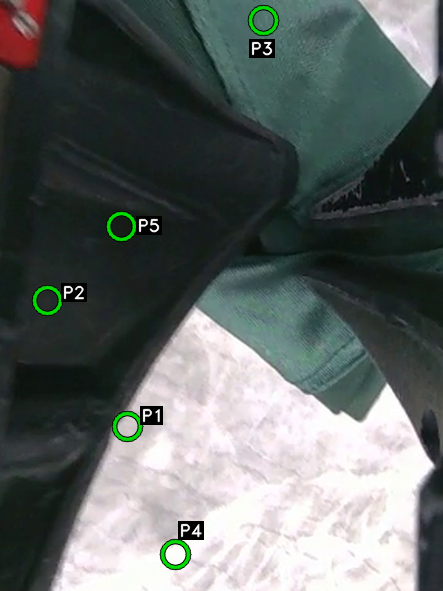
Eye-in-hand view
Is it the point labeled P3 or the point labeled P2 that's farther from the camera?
The point labeled P3
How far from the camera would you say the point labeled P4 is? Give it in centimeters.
18.7cm
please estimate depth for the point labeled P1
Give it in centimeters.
18.1cm
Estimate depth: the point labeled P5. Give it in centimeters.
10.2cm
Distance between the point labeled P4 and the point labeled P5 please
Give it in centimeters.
12.2cm
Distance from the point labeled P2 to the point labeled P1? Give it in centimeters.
9.6cm
